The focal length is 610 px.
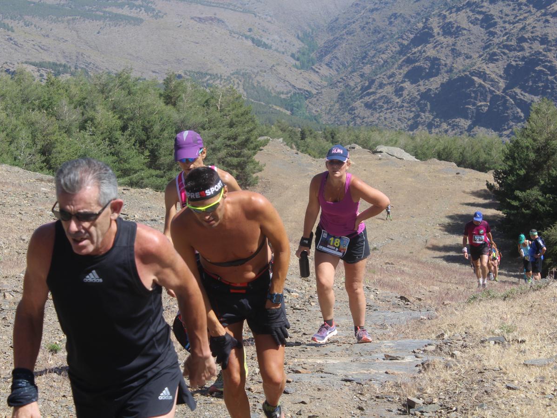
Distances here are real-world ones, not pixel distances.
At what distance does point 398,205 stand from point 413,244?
32.6 ft

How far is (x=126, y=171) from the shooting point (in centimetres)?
3810

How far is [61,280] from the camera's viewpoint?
2.58 m

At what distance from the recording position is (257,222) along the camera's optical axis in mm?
3979

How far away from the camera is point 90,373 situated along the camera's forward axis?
8.92ft

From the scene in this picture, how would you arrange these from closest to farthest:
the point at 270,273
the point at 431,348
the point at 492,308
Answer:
the point at 270,273 → the point at 431,348 → the point at 492,308

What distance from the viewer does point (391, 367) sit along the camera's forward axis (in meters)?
5.78

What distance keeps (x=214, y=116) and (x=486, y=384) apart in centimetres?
4520

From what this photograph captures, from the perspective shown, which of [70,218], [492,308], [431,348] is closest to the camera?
[70,218]

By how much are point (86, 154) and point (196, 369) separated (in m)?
35.5

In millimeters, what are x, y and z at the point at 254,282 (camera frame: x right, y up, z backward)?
(-164, -502, -4194)

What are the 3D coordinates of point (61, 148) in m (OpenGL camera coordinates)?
(-13.27, 3.70, -37.19)

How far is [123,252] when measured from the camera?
2.58 m

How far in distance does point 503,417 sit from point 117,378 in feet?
9.31

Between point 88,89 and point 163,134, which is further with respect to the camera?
point 88,89

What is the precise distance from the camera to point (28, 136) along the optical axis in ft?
117

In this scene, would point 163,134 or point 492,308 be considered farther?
point 163,134

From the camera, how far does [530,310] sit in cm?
790

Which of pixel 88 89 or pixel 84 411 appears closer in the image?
pixel 84 411

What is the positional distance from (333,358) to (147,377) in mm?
3778

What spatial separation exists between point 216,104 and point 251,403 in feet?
170

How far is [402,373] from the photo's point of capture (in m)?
5.53

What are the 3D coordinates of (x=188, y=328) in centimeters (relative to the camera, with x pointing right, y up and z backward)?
(-44, -59, -301)
